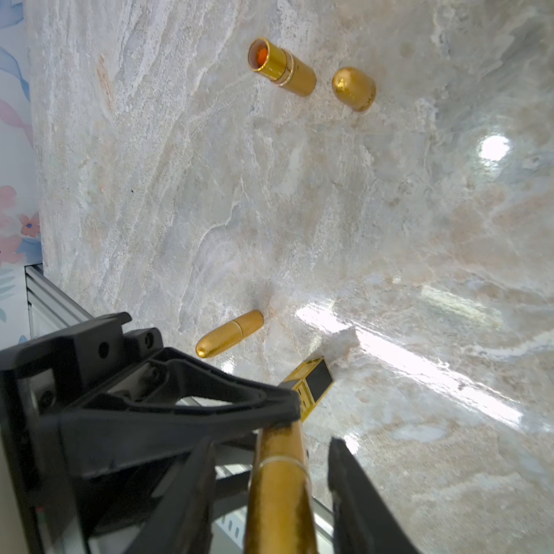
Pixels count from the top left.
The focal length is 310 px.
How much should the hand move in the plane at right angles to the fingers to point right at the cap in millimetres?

44 millimeters right, then 99 millimeters up.

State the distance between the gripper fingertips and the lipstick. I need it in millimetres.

14 millimeters.

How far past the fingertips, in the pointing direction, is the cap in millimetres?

147 millimeters.

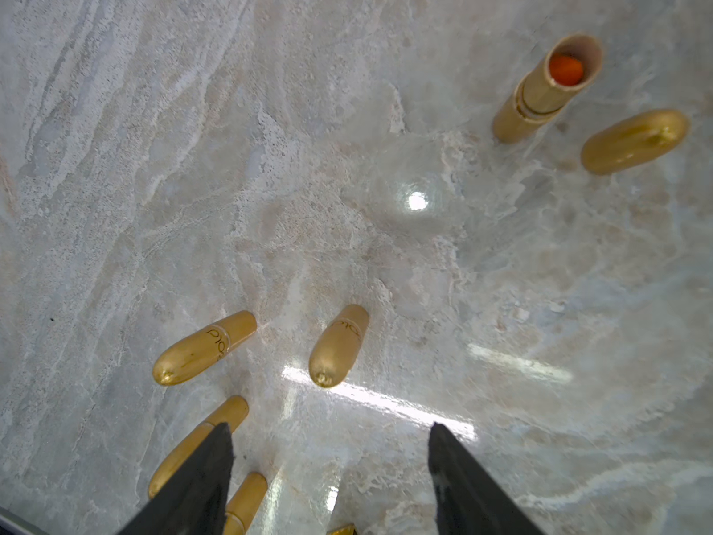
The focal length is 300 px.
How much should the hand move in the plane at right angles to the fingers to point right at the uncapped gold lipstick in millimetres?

72 millimeters right, then 94 millimeters up.

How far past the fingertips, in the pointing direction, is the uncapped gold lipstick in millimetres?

57 millimeters.

